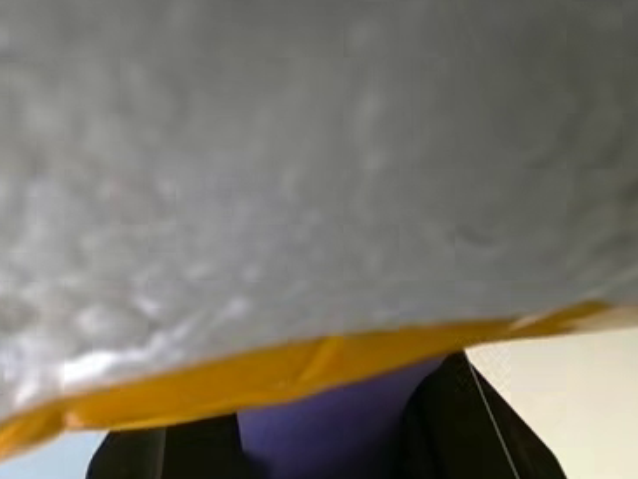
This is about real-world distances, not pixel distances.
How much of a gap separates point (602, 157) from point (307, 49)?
0.082ft

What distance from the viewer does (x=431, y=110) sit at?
5.3 cm

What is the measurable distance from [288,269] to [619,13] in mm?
31

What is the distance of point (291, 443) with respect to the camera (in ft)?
0.234

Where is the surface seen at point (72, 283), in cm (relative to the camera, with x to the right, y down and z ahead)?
(-2.0, 0.4, 5.5)

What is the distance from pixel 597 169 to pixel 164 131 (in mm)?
34

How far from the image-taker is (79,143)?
4.9 cm

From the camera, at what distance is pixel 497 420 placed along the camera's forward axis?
72mm

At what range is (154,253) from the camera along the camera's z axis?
0.055 metres

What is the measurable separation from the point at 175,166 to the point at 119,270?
0.034 feet

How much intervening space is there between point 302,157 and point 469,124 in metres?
0.013

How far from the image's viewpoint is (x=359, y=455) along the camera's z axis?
0.074 metres

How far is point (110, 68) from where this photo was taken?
0.155 ft

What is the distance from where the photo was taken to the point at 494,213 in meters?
0.058

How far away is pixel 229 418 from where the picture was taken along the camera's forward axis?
0.215 ft

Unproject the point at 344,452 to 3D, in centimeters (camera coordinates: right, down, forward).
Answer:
(0.3, 2.3, 7.3)

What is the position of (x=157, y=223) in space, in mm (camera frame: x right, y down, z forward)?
(-13, -1, 54)

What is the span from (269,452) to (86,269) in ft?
0.095
